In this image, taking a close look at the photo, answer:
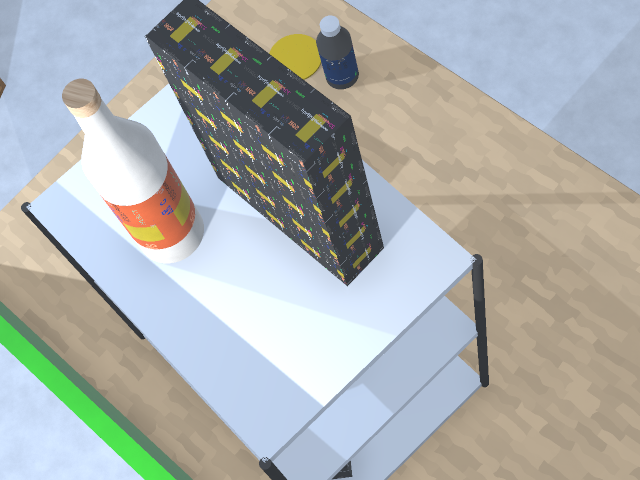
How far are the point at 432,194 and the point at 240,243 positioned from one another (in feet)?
1.863

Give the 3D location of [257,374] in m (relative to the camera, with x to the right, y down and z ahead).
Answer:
(-0.065, 0.140, 1.185)

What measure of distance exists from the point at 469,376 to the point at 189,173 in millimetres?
551

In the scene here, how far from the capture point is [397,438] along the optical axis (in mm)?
1591

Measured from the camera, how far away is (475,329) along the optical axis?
140.3cm

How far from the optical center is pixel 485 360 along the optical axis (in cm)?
150.3

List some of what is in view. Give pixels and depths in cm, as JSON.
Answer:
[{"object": "coaster", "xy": [297, 54], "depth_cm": 188.1}]

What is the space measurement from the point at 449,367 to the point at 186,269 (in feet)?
1.713

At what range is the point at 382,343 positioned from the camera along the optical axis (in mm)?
1178

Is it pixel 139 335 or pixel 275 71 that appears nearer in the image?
pixel 275 71

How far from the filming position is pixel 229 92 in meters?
0.985

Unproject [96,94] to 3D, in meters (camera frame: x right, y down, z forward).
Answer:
(-0.195, -0.127, 0.995)

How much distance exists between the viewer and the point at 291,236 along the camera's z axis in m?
1.226

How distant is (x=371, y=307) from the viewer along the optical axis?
1.195 m

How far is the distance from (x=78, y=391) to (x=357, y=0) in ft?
6.598

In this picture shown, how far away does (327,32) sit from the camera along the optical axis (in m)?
1.719

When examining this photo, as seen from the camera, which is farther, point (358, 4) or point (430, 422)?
point (358, 4)
